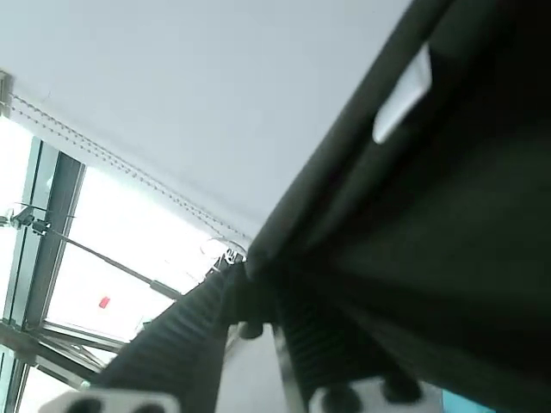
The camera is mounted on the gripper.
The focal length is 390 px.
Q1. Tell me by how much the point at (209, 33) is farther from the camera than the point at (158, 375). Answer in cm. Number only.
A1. 35.4

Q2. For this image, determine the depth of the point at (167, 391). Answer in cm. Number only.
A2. 8.0

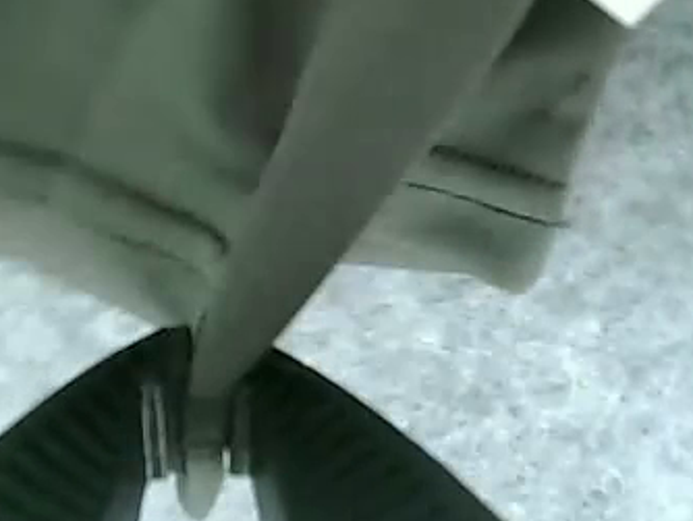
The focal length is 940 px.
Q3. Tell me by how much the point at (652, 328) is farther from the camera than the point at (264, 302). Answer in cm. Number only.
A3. 4.5

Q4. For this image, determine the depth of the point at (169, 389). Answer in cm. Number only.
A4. 12.3

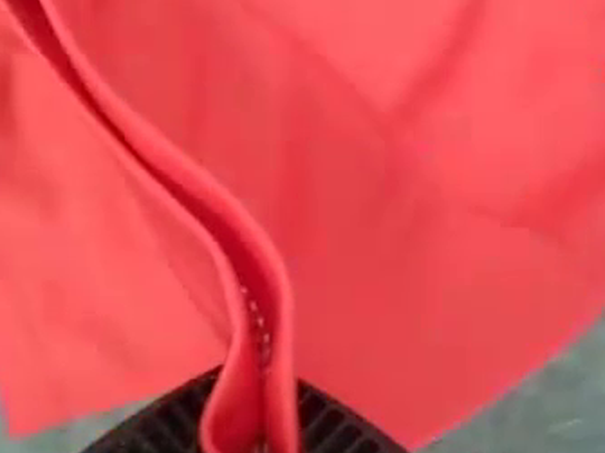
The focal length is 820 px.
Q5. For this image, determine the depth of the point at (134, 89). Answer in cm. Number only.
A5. 21.4

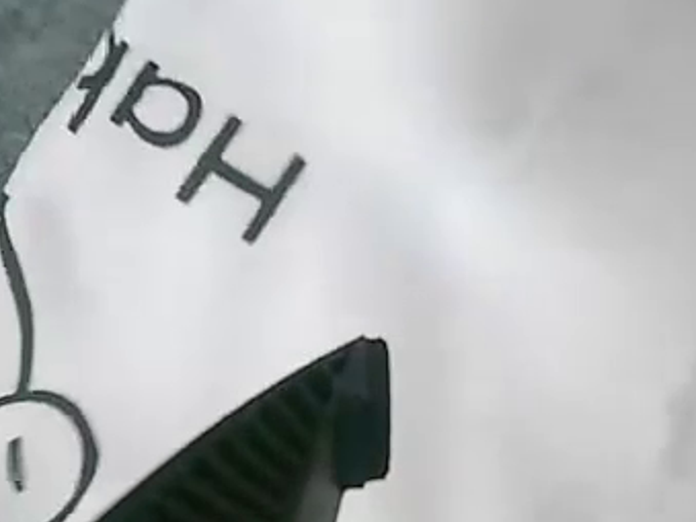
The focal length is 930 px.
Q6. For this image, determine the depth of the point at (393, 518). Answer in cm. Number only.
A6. 20.1

